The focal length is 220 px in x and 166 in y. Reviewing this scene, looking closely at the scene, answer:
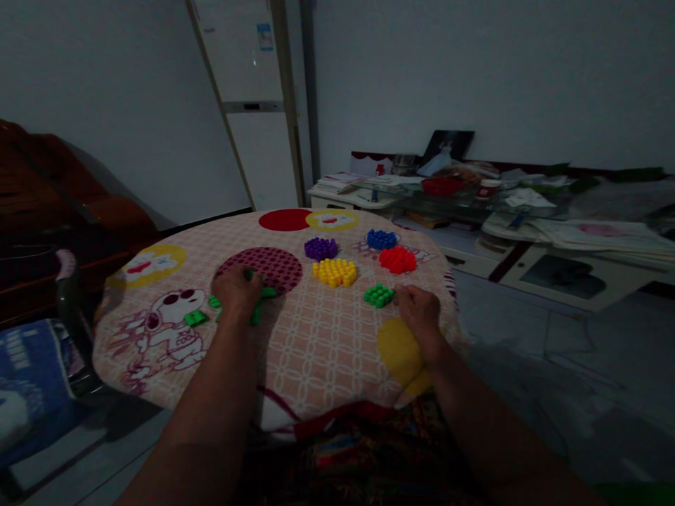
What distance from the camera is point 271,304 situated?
445 mm

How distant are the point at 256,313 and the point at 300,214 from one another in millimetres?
563

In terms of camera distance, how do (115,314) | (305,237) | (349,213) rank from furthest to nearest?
(349,213) > (305,237) > (115,314)

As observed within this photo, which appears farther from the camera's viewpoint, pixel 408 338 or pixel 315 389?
pixel 408 338

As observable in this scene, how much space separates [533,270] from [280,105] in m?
1.760

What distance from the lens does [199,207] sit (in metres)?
1.663

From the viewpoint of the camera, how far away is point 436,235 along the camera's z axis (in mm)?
1329

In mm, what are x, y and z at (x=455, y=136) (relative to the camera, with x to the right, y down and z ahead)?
(599, -782, 1180)

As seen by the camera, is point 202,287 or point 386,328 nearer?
point 386,328

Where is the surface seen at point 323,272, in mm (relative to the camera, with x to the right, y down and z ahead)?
(-33, 59, 488)

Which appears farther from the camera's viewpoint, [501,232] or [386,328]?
[501,232]

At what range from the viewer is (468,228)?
1.378m

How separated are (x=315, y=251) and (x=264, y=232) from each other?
26.7 centimetres

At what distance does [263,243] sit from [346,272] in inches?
12.70

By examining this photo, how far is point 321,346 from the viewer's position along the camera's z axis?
1.194ft

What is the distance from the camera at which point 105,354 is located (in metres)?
0.358

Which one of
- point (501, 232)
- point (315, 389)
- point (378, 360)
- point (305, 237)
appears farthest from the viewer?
point (501, 232)

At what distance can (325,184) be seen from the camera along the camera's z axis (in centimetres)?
140.9

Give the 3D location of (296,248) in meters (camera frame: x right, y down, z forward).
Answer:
(-0.119, -0.015, 0.638)

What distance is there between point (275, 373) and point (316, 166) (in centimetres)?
197.3

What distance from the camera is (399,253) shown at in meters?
0.547

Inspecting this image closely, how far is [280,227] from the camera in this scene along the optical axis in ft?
2.530

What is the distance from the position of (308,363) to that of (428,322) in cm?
21.1
